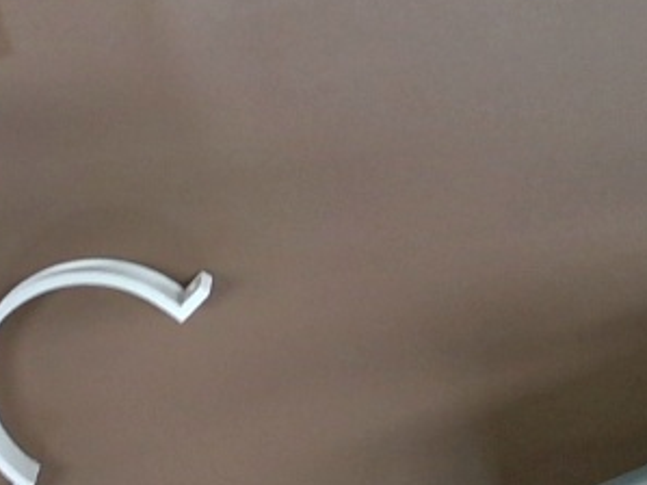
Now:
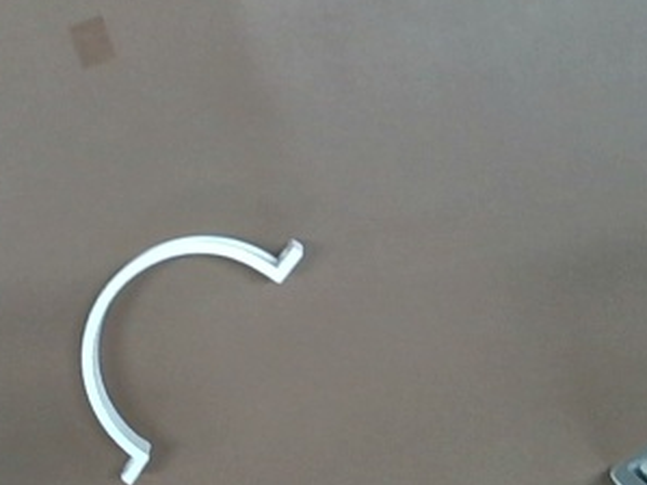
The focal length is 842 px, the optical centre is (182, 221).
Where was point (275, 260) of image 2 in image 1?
[182, 294]
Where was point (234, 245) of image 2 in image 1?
[138, 274]
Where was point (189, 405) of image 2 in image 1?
[81, 433]
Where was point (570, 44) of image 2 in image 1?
[531, 79]
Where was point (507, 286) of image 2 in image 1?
[431, 335]
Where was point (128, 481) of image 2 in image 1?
out of view
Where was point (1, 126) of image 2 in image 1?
out of view
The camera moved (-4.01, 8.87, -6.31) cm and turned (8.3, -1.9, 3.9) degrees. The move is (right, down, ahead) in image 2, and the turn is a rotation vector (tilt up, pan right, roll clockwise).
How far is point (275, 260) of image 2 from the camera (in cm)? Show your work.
Match in image 1: (182, 294)
Lens distortion: small
With the camera's turn undone = (182, 294) rotated by (-8.3, 1.9, -3.9) degrees = (220, 418)
Parallax in y = 418 - 260 = 158 px
Pixels from centre = 418 - 221 = 197 px
Depth = (focal length × move down - pixels from centre × move ahead) / parallax = (842 × 8.87 - 197 × (-6.31)) / 158 = (7468.54 - (-1243.07)) / 158 = 8711.61 / 158 = 55.1 cm
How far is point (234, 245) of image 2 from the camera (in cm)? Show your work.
Match in image 1: (138, 274)
Lens distortion: small
With the camera's turn undone = (138, 274) rotated by (-8.3, 1.9, -3.9) degrees = (173, 400)
Parallax in y = 400 - 245 = 155 px
Pixels from centre = 400 - 221 = 179 px
Depth = (focal length × move down - pixels from centre × move ahead) / parallax = (842 × 8.87 - 179 × (-6.31)) / 155 = (7468.54 - (-1129.49)) / 155 = 8598.03 / 155 = 55.5 cm
